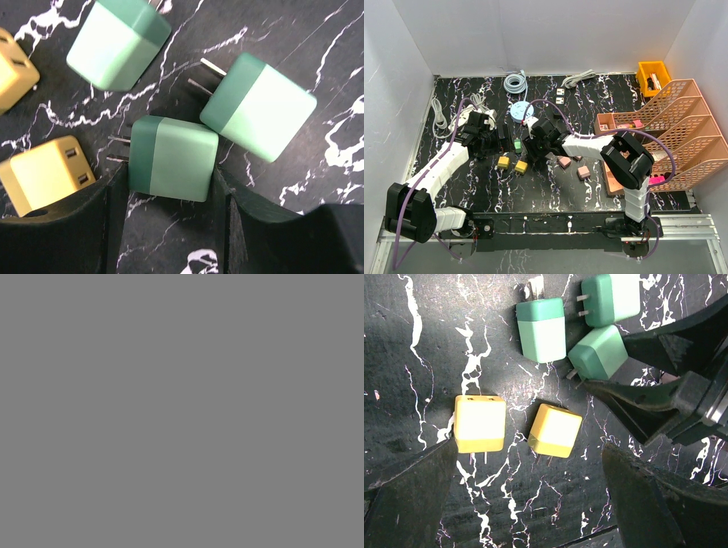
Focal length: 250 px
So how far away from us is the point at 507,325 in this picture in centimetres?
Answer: 20.9 centimeters
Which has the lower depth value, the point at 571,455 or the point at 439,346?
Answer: the point at 439,346
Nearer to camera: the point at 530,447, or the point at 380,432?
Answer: the point at 380,432
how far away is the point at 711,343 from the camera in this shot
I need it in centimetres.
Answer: 18.5 centimeters
